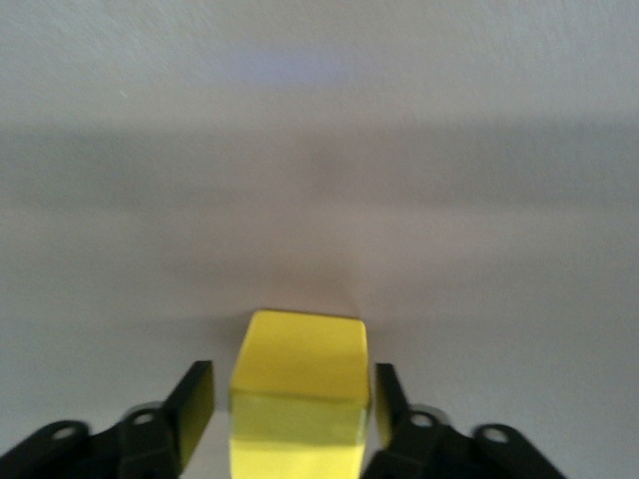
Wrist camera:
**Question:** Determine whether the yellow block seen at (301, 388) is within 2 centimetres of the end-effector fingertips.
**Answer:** No

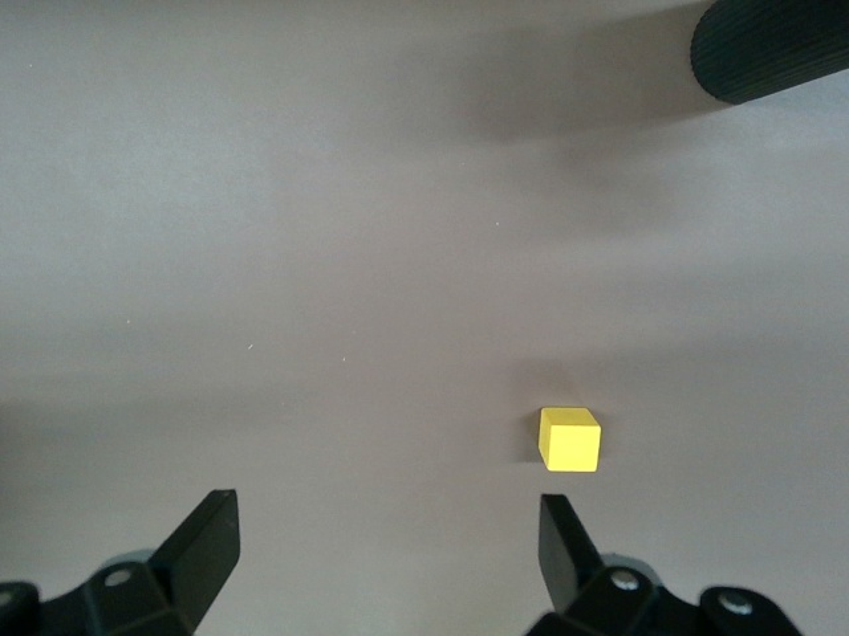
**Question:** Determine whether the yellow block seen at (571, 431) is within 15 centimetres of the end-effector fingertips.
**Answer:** No

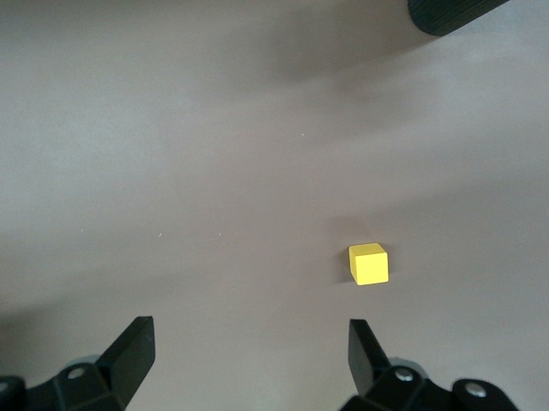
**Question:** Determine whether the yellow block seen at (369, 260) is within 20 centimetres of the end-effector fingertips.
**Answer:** No

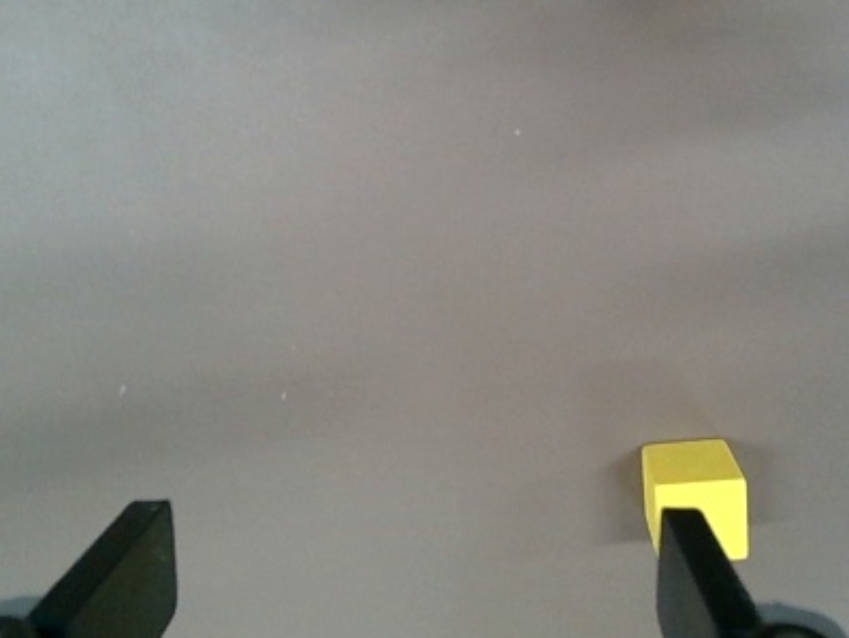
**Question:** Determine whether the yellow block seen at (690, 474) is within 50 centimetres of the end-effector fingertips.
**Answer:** Yes

